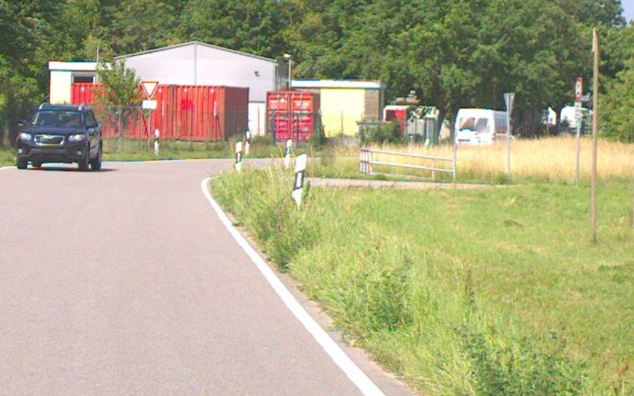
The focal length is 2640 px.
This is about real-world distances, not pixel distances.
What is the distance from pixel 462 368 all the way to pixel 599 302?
60.7 feet

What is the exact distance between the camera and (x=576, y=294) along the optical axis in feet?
109

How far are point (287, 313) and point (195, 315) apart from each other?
99 centimetres

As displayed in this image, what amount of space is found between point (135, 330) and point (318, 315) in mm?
2247

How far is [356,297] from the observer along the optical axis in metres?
20.9

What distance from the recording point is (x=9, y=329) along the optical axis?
18.1 metres

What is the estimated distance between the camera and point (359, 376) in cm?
1568

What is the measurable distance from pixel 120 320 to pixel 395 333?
254cm

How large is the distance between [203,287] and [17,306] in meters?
3.54

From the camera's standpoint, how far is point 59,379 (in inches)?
581

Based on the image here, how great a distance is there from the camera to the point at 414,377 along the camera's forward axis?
15.9 meters

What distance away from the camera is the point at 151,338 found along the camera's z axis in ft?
58.5

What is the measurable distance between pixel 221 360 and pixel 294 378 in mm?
1006

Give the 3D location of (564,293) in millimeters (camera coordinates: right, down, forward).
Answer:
(3143, 1204, 33765)

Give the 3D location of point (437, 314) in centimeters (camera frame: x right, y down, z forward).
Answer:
(76, 73, 1673)

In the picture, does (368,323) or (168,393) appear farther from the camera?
(368,323)

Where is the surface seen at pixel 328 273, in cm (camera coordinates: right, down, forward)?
(10, 67, 2359)

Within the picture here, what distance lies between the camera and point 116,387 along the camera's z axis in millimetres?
14433

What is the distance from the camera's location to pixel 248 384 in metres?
15.0
